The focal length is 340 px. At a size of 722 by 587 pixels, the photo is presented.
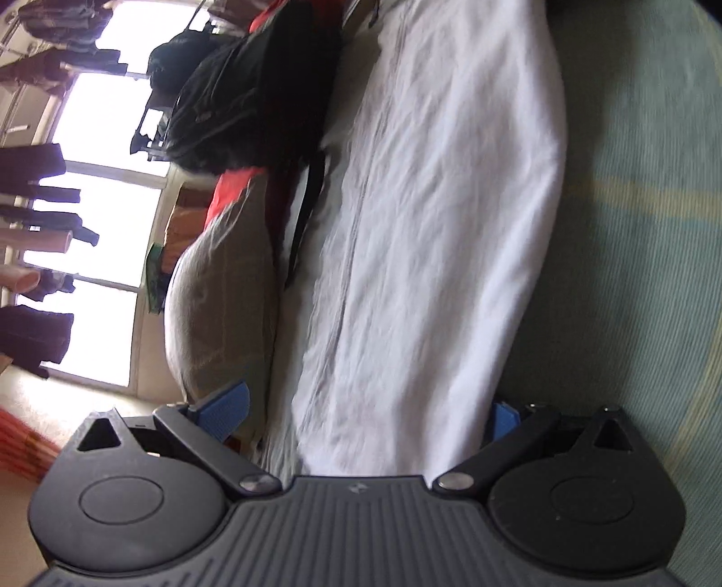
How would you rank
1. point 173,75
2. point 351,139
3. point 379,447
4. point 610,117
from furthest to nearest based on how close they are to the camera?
point 173,75
point 351,139
point 379,447
point 610,117

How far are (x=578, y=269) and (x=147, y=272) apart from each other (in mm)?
1840

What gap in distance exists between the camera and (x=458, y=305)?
0.154m

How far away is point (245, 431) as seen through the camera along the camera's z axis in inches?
20.02

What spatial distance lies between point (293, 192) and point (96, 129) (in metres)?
2.404

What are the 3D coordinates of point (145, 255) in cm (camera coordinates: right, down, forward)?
(-150.1, -35.0, 202.8)

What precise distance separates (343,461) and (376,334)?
93mm

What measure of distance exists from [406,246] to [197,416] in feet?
0.486

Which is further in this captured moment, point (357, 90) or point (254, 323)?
point (254, 323)

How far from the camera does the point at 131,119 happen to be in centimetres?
178.7

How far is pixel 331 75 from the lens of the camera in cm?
50.4

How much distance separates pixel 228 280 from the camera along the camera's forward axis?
1.686ft

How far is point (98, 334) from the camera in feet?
6.402

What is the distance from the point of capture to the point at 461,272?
15.6 cm

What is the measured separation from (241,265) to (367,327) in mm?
353

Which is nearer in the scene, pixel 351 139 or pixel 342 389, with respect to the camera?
pixel 342 389

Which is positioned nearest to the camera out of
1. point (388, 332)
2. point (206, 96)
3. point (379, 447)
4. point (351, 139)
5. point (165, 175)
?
point (379, 447)

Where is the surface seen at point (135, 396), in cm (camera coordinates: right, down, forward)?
(-170.0, 69.9, 210.4)

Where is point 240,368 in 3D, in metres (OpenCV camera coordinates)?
(-0.186, 0.101, 0.507)

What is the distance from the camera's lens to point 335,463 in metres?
0.229

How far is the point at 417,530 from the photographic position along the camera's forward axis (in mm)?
47

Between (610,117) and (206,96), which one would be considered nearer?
(610,117)

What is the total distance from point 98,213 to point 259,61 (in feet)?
7.410
